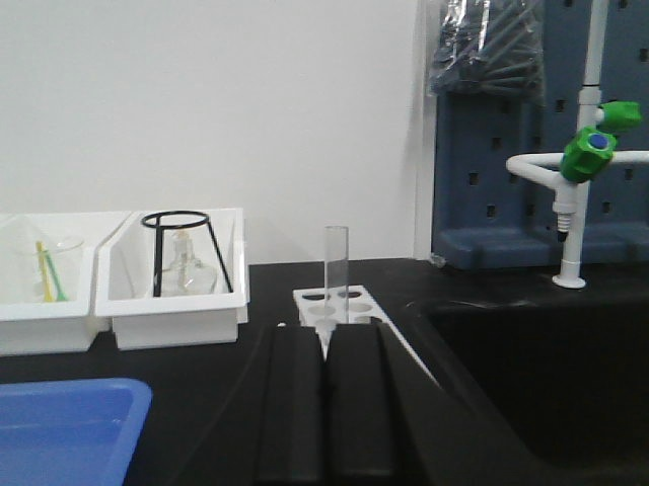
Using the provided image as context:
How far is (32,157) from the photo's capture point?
74.7 cm

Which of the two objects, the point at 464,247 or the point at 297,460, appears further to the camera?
the point at 464,247

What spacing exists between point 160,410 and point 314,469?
42.9 centimetres

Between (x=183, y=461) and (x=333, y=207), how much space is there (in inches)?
19.94

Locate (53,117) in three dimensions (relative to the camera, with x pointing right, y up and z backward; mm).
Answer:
(-394, 163, -737)

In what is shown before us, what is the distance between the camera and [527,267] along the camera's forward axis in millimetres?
796

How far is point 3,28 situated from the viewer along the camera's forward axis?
0.698 meters

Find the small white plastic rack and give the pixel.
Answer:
(350, 305)

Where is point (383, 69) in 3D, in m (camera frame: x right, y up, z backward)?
(0.094, 0.252, -0.789)

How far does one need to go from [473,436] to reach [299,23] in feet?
2.494

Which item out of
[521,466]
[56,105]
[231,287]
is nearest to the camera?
[521,466]

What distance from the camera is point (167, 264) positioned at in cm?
61.7

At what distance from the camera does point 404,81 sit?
79.9 centimetres

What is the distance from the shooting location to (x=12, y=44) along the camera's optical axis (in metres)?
0.704

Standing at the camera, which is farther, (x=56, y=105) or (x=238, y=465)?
(x=56, y=105)

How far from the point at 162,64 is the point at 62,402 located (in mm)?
498

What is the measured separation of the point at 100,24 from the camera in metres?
0.714

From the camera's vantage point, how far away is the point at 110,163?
764 millimetres
